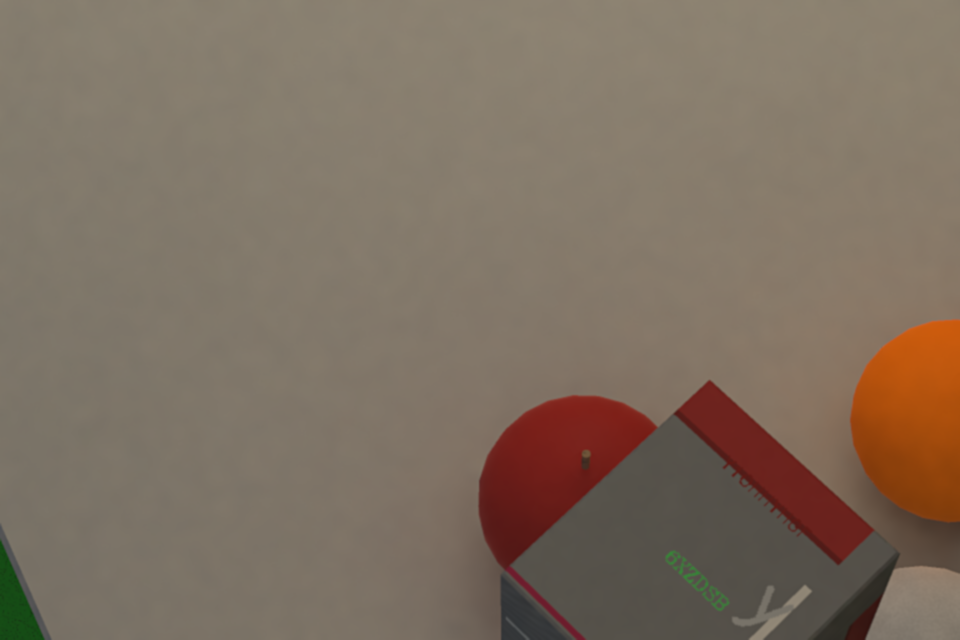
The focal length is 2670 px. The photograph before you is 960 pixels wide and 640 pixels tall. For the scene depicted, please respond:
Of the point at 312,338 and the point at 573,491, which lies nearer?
the point at 573,491

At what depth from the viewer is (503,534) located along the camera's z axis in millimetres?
812

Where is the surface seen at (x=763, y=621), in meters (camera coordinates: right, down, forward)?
(0.066, 0.070, 0.620)

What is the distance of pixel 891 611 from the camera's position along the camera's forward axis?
2.565ft

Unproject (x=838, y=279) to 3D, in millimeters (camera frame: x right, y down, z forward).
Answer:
(120, -14, 894)

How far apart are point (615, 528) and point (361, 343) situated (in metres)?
0.269

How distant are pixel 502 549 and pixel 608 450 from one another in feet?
0.149

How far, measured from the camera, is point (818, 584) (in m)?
0.624

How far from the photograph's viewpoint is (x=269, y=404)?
2.881 ft

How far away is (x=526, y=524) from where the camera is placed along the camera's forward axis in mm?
805

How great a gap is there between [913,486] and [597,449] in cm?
10.0

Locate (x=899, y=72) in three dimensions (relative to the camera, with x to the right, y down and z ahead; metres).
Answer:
(0.145, -0.086, 0.926)

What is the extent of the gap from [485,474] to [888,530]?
5.35 inches

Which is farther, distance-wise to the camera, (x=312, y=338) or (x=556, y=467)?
(x=312, y=338)

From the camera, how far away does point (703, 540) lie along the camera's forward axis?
0.629m

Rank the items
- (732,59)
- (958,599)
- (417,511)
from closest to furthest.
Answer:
(958,599), (417,511), (732,59)

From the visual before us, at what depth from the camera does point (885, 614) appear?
782 mm

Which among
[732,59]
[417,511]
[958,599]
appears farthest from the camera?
[732,59]

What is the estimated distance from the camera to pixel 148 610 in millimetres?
850

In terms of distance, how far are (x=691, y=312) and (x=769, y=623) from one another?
10.99 inches

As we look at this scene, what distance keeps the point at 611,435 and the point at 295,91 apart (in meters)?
0.193

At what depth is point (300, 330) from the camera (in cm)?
88.9
